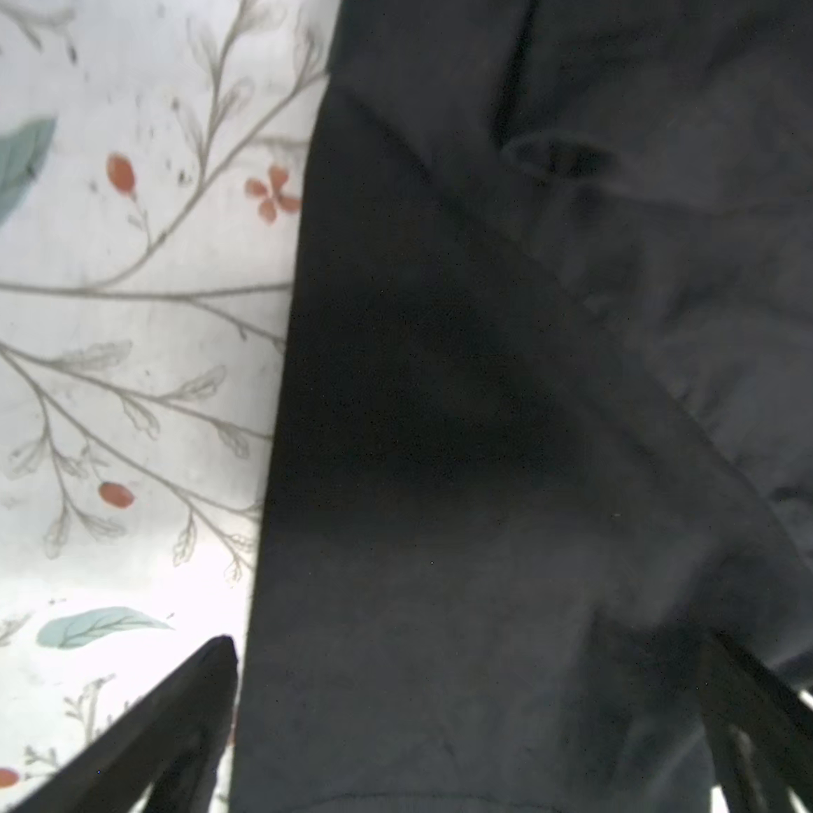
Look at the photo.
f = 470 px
Operator: Could you work out how far sideways the hand needs to shift to line up with the cloth located at (714, 362), in cm? No need to be exact. Write numbers in words.
Robot: right: seven centimetres
Operator: Tell me how far into the scene the cloth located at (714, 362) sits, measured from the camera. Answer in cm. No need to be exact. Write numbers in words.
Robot: thirteen centimetres
